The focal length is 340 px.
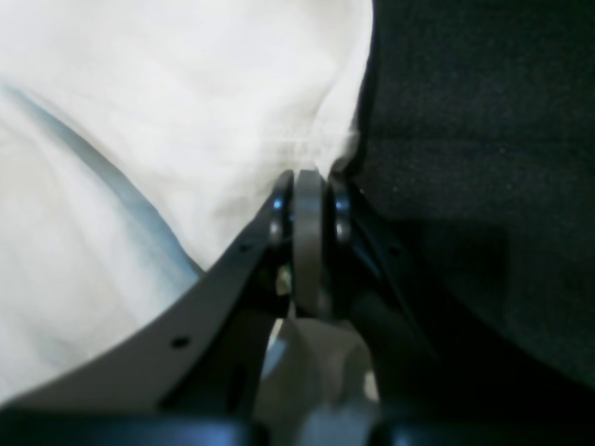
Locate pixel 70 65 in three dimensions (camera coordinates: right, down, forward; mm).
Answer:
(-88, -61, 138)

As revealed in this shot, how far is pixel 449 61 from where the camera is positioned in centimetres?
10.7

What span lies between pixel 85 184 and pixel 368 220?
0.397ft

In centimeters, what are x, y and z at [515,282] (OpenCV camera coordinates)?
(7.4, 2.0, 11.0)

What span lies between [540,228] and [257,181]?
96 mm

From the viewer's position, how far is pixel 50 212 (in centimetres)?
15.3

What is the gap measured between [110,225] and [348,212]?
104 mm

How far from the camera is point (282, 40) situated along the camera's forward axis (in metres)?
0.115

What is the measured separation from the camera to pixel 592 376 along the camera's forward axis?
0.106 metres

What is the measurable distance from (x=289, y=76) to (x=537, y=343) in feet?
0.406

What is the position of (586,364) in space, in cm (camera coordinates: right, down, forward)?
(9.6, 4.7, 10.6)

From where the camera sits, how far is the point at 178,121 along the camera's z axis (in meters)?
0.130

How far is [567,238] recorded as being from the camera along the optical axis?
0.104 meters

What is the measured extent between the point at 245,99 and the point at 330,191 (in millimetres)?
49

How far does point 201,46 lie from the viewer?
0.124 m

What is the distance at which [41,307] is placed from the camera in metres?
0.160

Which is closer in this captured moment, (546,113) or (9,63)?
(546,113)

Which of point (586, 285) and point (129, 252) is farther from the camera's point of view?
point (129, 252)

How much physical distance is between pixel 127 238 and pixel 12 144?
6.6 centimetres

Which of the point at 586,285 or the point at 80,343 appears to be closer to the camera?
the point at 586,285

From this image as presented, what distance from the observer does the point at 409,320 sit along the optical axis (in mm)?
61
